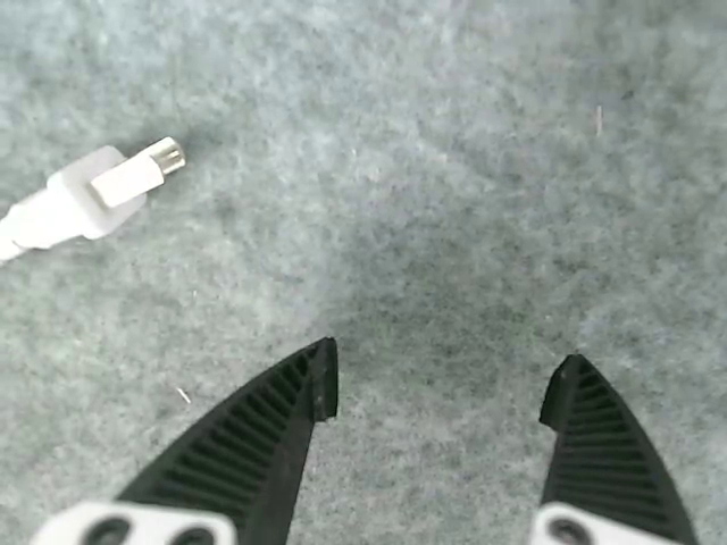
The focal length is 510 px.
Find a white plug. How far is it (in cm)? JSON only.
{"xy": [89, 198], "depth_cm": 10.8}
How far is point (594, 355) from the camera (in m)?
0.14
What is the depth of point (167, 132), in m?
0.12
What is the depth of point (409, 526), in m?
0.14
